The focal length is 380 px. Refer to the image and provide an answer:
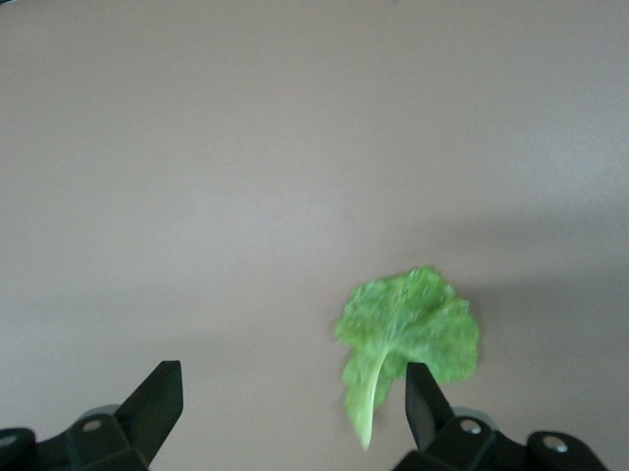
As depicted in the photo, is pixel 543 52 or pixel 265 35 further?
pixel 265 35

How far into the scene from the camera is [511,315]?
356 mm

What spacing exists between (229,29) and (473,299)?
0.366 m

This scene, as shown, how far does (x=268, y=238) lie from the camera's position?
0.392m

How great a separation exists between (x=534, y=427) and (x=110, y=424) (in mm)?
383

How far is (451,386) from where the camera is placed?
0.368 m

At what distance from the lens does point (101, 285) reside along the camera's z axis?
42.5cm

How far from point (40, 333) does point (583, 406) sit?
577 millimetres

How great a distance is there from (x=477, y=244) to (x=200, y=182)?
28.5cm

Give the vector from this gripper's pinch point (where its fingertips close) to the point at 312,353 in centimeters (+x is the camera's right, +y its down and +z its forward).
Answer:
(0.5, 5.4, 22.4)

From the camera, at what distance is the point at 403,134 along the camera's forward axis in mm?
367

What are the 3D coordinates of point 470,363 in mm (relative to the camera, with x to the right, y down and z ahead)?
(140, 114, 349)

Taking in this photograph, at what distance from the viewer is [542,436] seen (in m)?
0.099

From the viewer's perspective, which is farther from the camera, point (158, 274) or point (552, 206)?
point (158, 274)

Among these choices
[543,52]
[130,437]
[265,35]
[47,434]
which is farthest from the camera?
[47,434]

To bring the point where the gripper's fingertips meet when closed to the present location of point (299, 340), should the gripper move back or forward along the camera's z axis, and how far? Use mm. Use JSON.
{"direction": "forward", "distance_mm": 226}

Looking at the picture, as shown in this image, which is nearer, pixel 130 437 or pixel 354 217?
pixel 130 437

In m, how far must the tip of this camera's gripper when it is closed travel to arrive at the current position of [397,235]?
0.234

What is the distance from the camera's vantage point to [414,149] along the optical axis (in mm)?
366

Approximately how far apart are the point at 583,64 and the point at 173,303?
461 millimetres

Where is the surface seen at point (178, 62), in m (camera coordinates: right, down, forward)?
(-0.148, -0.189, 0.402)

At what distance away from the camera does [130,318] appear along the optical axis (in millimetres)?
420

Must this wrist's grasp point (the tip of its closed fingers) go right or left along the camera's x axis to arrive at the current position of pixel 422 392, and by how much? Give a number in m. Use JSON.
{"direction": "right", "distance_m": 0.045}

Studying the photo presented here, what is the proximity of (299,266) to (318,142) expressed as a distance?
0.126m

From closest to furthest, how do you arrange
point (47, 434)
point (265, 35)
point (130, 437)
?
point (130, 437)
point (265, 35)
point (47, 434)

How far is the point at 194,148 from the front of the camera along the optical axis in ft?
1.319

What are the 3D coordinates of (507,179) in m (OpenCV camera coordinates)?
(0.177, -0.057, 0.353)
